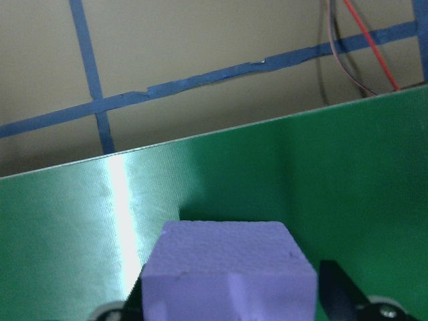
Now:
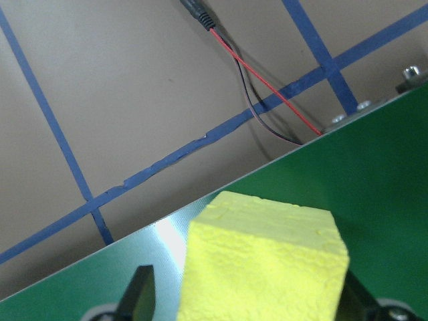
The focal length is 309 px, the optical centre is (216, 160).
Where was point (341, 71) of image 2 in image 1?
out of view
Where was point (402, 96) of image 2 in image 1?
out of view
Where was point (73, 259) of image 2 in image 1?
[57, 163]
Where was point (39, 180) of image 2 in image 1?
[36, 59]
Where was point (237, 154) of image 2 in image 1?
[293, 92]
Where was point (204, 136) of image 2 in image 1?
[262, 61]
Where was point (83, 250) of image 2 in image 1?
[74, 156]
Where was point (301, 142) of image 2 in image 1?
[368, 98]
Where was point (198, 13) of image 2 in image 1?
out of view
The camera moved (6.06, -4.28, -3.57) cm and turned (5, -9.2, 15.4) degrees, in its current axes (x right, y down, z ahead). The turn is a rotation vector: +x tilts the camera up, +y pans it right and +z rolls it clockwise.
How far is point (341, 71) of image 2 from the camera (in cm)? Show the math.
Match in image 1: out of view, so can't triangulate
Depth by eye ≈ 22.4 cm
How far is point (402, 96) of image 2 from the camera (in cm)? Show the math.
Match in image 1: out of view, so can't triangulate
Depth by eye ≈ 15.2 cm
